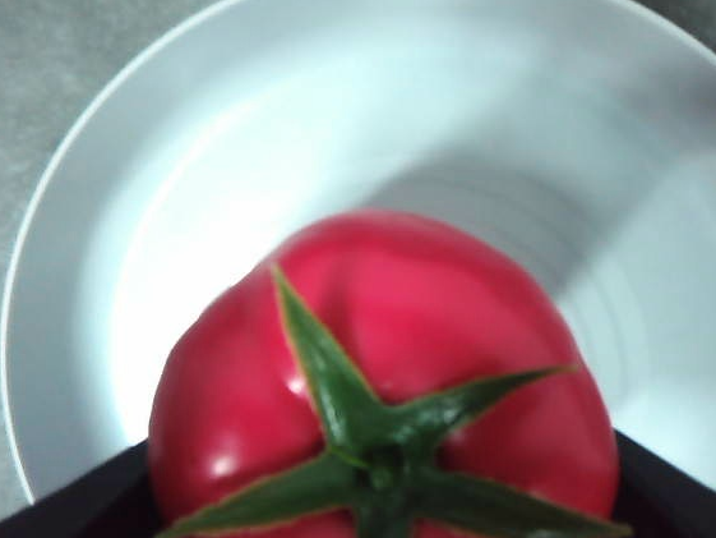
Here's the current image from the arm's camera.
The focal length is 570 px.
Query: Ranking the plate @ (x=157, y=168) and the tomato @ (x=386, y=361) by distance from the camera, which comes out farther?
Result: The plate.
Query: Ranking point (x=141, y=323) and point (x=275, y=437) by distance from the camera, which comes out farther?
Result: Point (x=141, y=323).
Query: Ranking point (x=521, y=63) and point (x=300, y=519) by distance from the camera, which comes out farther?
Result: Point (x=521, y=63).
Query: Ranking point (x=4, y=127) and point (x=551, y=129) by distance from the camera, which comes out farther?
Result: Point (x=4, y=127).
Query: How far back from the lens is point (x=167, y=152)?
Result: 0.124 m.
